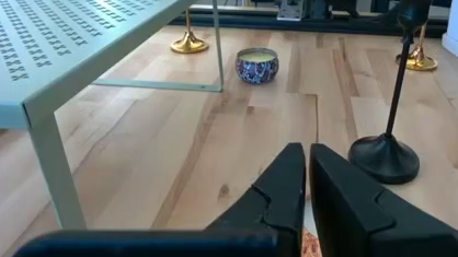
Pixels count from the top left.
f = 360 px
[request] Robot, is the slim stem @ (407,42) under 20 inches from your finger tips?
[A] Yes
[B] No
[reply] A
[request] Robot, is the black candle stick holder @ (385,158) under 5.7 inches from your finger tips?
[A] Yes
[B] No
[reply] B
